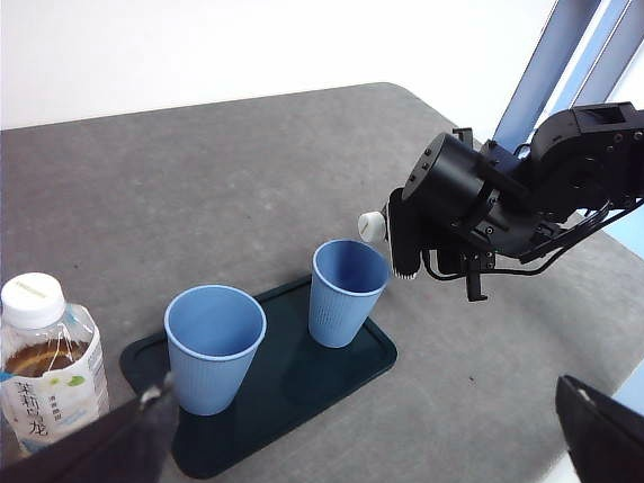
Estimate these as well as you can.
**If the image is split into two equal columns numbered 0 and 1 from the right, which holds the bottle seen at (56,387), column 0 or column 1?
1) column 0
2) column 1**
2)

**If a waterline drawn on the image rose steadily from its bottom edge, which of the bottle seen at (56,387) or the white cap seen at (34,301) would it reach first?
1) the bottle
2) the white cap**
1)

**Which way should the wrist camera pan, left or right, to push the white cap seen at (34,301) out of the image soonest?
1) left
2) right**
2)

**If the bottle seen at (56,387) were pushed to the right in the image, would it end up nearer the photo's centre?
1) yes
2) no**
1)

